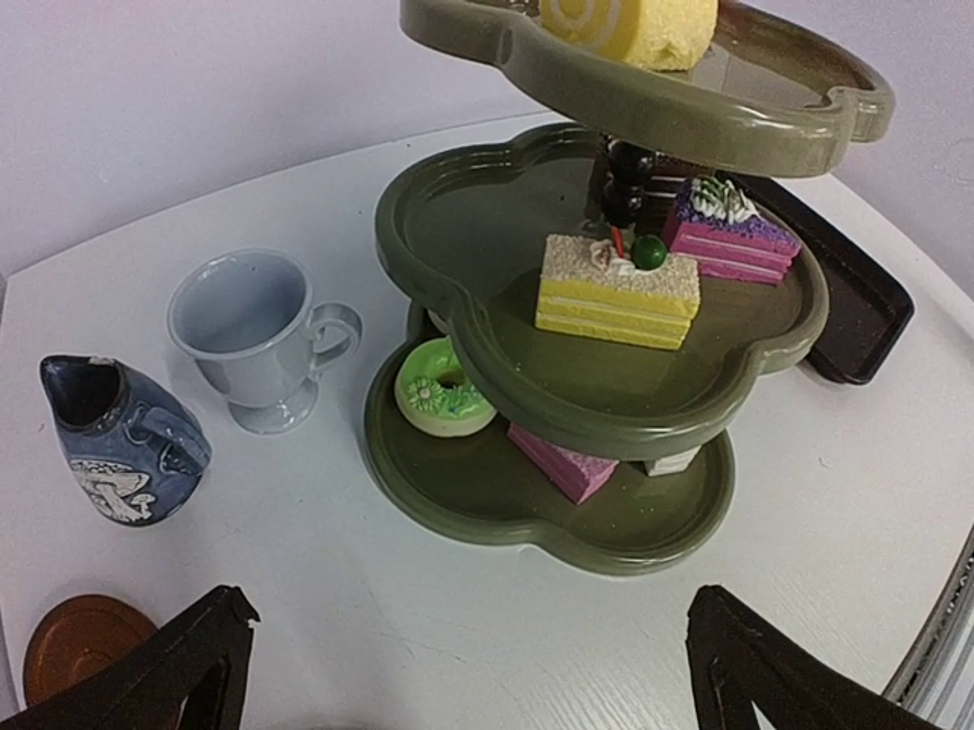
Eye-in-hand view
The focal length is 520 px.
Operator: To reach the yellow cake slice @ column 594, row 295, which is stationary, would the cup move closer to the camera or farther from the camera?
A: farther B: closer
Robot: B
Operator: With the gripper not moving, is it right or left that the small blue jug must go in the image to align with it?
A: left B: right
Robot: B
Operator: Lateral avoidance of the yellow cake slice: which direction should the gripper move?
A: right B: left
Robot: B
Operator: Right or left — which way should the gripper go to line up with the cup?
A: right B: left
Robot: B
